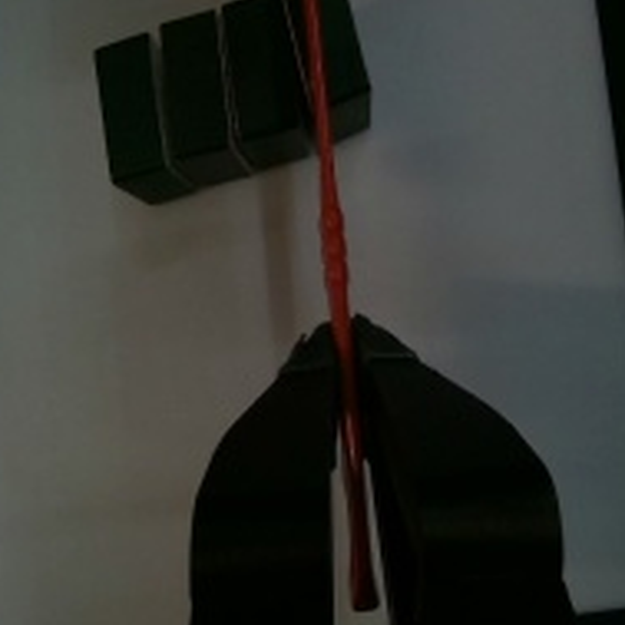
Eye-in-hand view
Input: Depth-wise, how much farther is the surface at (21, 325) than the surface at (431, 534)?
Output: 130 mm
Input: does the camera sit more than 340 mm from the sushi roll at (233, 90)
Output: no
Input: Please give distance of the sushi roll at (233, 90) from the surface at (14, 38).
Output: 111 mm
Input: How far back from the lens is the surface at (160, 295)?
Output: 196 mm
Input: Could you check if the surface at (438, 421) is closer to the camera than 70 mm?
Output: no
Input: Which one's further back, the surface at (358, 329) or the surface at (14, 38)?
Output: the surface at (14, 38)
